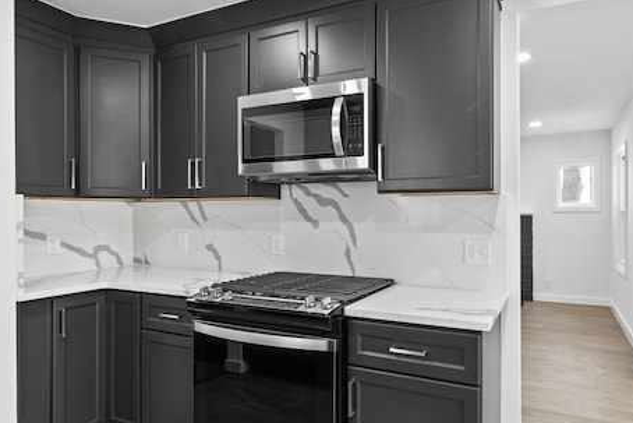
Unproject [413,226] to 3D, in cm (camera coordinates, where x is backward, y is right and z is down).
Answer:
(-245, 53, 8)

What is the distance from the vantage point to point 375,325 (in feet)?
6.01

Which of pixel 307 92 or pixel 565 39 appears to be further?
pixel 565 39

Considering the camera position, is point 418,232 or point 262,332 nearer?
point 262,332

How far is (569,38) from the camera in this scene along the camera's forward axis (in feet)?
9.32

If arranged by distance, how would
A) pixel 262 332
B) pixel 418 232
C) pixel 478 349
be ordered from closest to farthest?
pixel 478 349 < pixel 262 332 < pixel 418 232

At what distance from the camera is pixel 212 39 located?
278cm

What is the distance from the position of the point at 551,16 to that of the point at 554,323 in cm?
401

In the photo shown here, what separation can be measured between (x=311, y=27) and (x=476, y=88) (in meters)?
0.94

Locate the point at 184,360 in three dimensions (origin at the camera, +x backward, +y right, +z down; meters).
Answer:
(-2.46, -0.67, 0.78)

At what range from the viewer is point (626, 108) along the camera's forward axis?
470cm

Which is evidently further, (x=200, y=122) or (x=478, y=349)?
(x=200, y=122)

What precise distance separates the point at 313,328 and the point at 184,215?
5.84 feet

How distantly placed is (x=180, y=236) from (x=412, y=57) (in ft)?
6.86

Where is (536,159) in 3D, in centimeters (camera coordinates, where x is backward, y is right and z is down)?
(-655, 326, -77)

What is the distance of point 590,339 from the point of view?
4.47m

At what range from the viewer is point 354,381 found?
1.87 m

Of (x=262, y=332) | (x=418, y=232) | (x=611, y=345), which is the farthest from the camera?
(x=611, y=345)

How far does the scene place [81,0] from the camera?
8.77 feet

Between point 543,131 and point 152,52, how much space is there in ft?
17.5

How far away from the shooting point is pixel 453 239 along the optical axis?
2.34 metres

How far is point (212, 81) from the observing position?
9.10ft

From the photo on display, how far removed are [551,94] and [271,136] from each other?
3174mm
